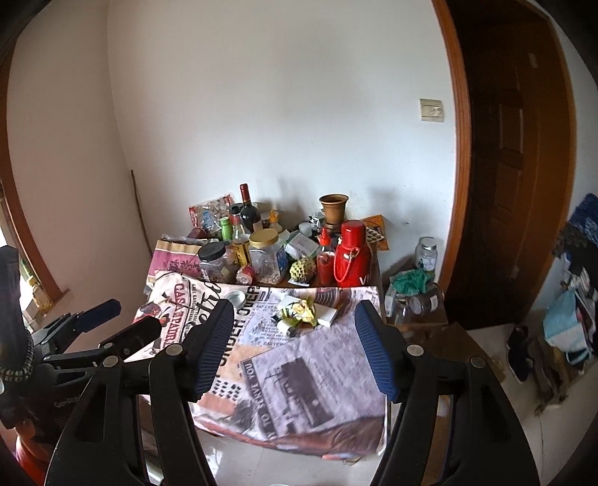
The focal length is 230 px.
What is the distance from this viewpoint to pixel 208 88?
0.70 m

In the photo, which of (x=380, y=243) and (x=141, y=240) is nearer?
(x=380, y=243)

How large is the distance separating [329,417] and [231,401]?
19.9cm

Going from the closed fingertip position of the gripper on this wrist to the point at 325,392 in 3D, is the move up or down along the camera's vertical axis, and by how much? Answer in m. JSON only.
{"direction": "down", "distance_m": 0.245}

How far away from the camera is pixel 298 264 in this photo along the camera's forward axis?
0.68 m

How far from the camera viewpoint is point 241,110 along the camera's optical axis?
733 millimetres

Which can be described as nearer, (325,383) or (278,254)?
(325,383)

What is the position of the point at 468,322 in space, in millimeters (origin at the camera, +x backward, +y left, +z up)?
(-1127, -1166, -491)

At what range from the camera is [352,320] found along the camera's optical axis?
21.07 inches

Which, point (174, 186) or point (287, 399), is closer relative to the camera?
point (287, 399)

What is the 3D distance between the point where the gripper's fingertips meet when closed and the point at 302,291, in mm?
530

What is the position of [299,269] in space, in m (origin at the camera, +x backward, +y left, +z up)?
(-0.672, -0.023, -0.065)

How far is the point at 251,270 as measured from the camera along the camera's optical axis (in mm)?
720

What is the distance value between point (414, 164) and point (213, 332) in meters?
0.85

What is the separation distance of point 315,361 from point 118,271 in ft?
3.41

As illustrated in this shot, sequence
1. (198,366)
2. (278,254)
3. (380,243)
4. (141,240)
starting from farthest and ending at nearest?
(141,240) → (380,243) → (278,254) → (198,366)

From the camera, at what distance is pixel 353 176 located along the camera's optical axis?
2.588 ft

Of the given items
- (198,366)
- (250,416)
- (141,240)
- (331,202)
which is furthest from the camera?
(141,240)

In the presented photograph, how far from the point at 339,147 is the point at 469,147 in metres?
0.51

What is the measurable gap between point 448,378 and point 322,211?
32.05 inches

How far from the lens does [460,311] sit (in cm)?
115.7

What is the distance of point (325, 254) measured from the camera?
0.65 m

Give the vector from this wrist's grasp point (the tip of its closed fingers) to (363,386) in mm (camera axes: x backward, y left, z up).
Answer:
(-246, -139, -235)

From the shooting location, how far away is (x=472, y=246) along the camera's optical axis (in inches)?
44.10

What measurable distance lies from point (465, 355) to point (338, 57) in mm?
1120

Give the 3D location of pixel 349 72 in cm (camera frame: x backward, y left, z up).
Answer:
(-59.1, -19.4, 58.9)

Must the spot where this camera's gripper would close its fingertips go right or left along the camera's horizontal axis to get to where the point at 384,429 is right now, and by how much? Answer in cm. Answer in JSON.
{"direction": "right", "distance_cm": 16.1}
